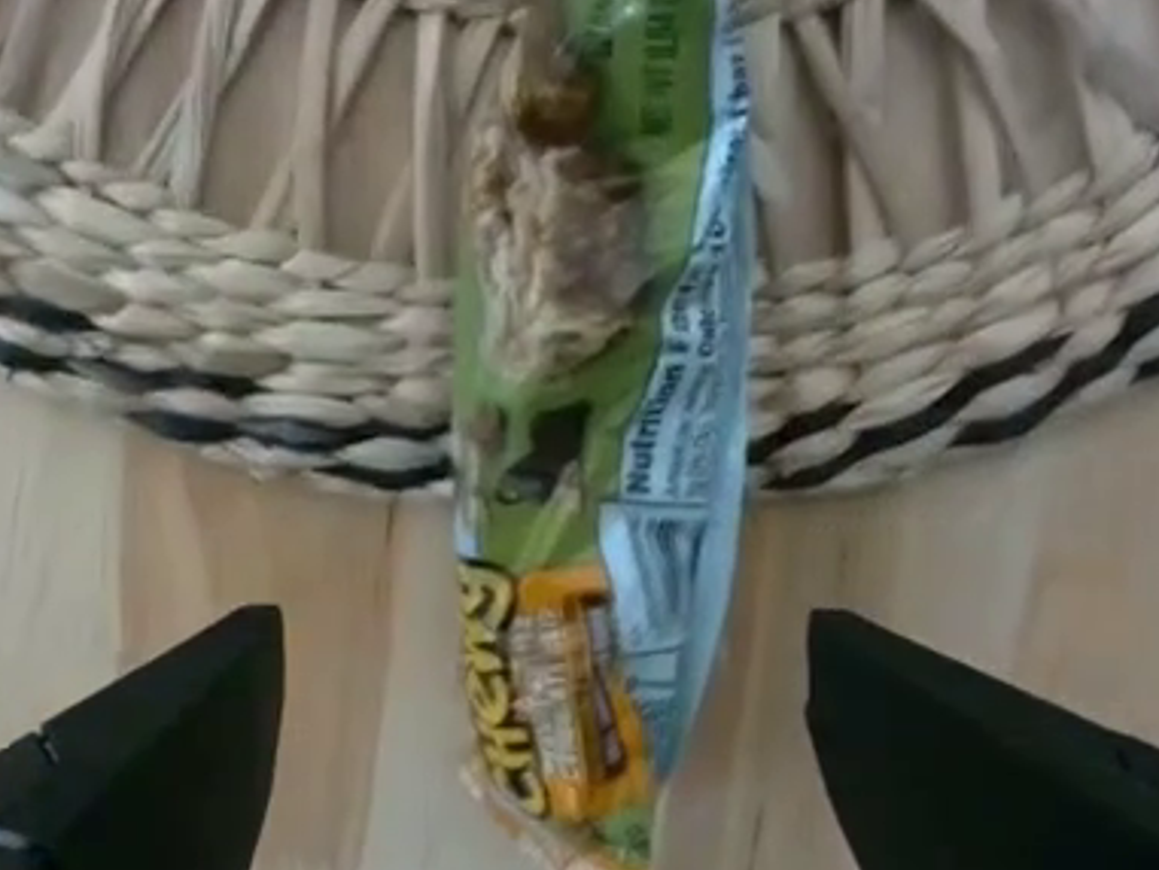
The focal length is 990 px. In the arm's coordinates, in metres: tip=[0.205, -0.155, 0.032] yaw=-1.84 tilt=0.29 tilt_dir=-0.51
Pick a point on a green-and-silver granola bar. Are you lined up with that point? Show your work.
Green-and-silver granola bar: pixel (594, 375)
Going straight down, the gripper lands at: (537, 633)
Error right in the picture ≈ 0.007 m
Error up in the picture ≈ 0.030 m
Picture right, in the arm's axes = (cos(yaw), sin(yaw)) = (cos(-1.84), sin(-1.84)) = (-0.266, -0.964)
Picture up, in the arm's axes = (-sin(yaw), cos(yaw)) = (0.964, -0.266)
Move = error right · picture right + error up · picture up = 0.007 · (-0.266, -0.964) + 0.030 · (0.964, -0.266) = (0.027, -0.015) m
Goal = tip + move = (0.205, -0.155) + (0.027, -0.015) = (0.232, -0.170) m
Distance to move = √(0.027² + (-0.015)²) = 0.031 m
Lined up (within 0.02 m)? 0.031 ≥ 0.02, so no
